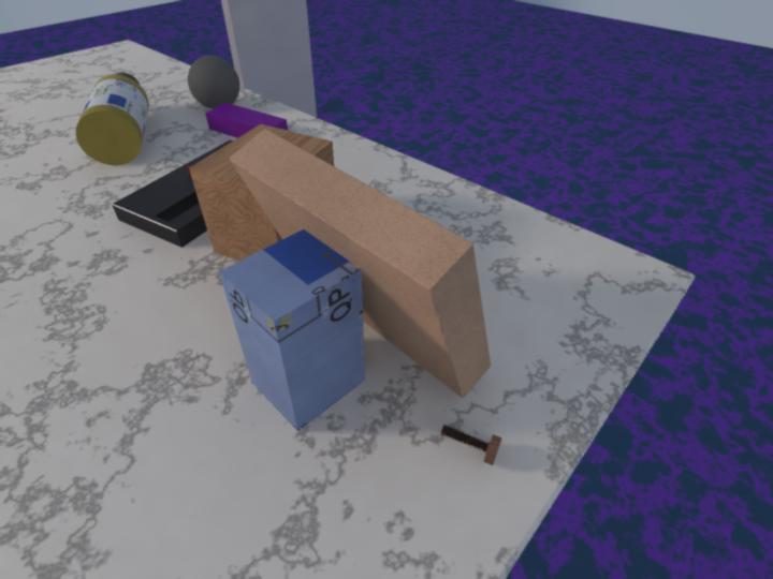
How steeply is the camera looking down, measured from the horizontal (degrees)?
roughly 43°
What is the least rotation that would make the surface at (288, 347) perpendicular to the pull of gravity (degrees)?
roughly 90°
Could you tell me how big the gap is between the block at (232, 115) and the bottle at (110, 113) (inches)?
roughly 2.3 inches
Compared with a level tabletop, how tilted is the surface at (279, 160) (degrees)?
roughly 20°
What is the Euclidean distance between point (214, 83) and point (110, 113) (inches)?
roughly 5.1 inches
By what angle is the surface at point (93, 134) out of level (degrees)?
roughly 90°
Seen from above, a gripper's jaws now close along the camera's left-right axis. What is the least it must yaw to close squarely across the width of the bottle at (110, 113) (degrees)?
roughly 16°
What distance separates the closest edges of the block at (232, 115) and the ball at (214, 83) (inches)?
roughly 0.4 inches
